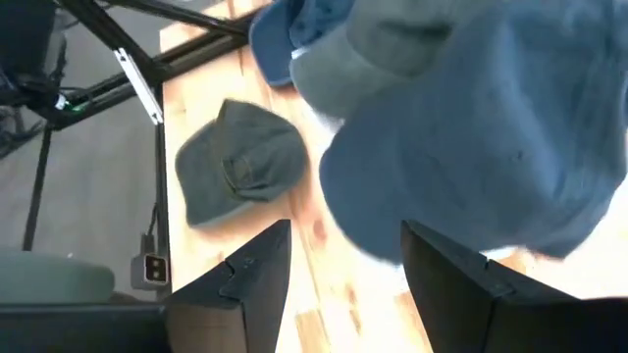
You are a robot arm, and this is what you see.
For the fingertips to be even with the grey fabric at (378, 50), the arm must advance 219 millimetres.
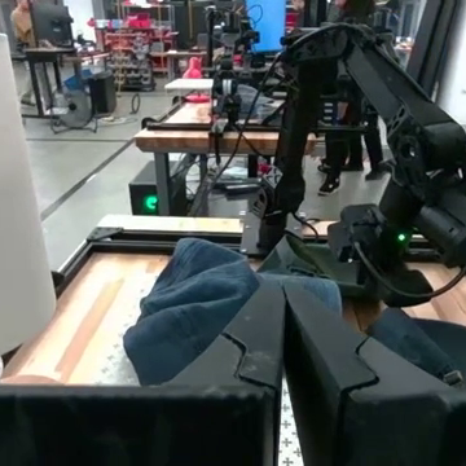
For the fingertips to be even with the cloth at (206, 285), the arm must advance 269 millimetres.
